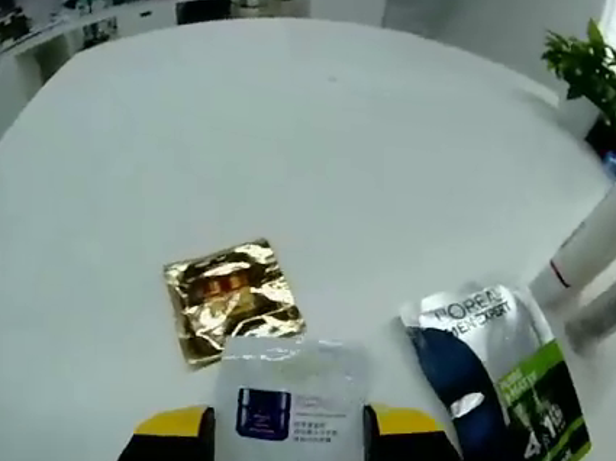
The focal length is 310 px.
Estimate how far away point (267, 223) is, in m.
0.192
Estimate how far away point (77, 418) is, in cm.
11.8
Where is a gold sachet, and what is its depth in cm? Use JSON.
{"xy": [228, 293], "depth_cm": 16.3}
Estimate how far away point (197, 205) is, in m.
0.198
